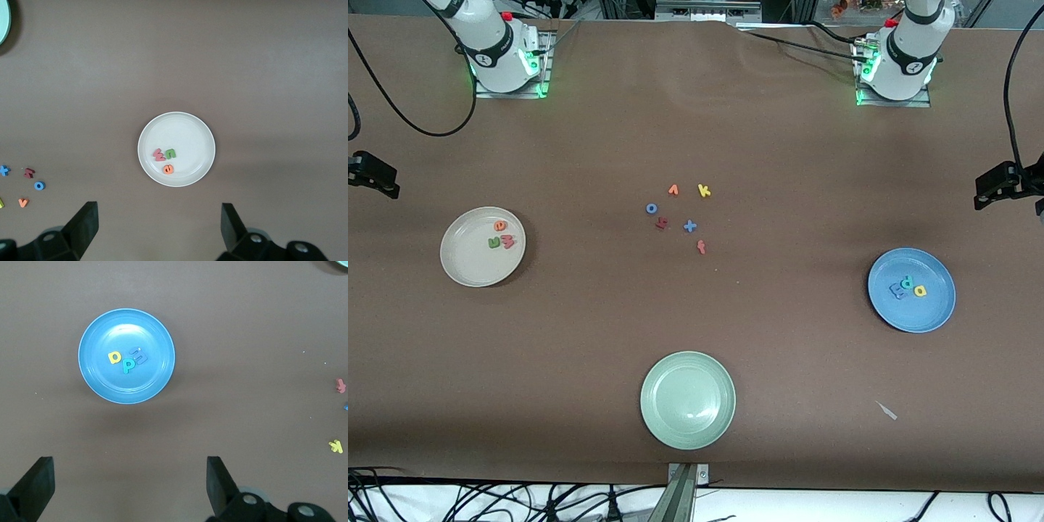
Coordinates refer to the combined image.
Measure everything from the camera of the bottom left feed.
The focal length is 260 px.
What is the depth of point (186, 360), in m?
0.562
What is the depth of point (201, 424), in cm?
58.4
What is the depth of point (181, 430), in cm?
58.4
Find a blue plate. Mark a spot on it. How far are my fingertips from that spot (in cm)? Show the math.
Where the fingertips would meet: pixel (131, 462), depth ≈ 16.4 cm
Blue plate: pixel (126, 328), depth ≈ 54.0 cm
Forward = object depth - fingertip depth = 54.0 - 16.4 = 37.6 cm
Right of the fingertips ≈ -3.4 cm
Down from the fingertips ≈ -13.7 cm
Total distance = sqrt(forward^2 + right^2 + down^2) = sqrt(37.6^2 + (-3.4)^2 + (-13.7)^2) = 40.2 cm
